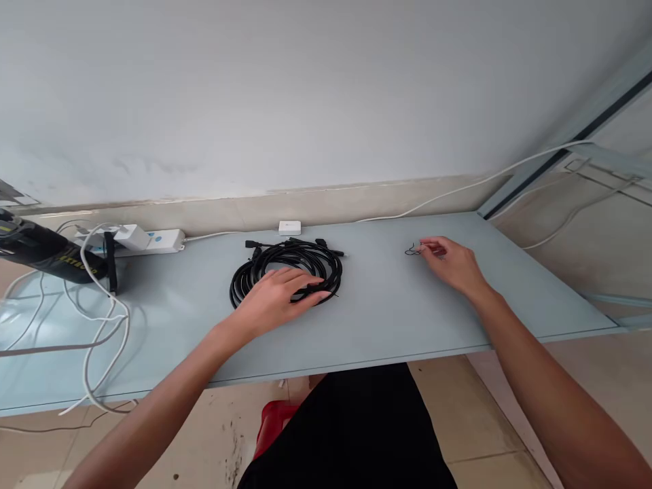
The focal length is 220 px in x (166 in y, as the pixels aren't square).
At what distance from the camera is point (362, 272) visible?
1.454ft

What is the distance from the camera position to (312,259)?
0.451 meters

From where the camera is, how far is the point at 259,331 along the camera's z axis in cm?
28.6

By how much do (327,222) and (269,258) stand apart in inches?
8.33

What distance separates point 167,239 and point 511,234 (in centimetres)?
99.7

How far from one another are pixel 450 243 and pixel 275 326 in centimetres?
35.9

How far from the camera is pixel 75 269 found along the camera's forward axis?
41.1 cm

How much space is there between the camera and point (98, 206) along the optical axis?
40.4 cm

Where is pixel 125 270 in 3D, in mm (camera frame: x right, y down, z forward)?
(-464, 79, 451)

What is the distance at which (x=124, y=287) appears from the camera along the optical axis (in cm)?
46.6

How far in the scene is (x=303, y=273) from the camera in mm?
333

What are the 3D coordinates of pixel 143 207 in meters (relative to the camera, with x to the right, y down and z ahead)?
(-0.393, -0.104, 0.423)

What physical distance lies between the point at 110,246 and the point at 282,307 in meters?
0.391

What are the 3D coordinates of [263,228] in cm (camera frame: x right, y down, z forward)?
(-16.3, -5.5, 53.9)

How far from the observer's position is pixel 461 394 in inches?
32.42

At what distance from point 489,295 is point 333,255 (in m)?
0.264

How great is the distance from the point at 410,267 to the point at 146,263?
0.599m

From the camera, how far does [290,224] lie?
513mm
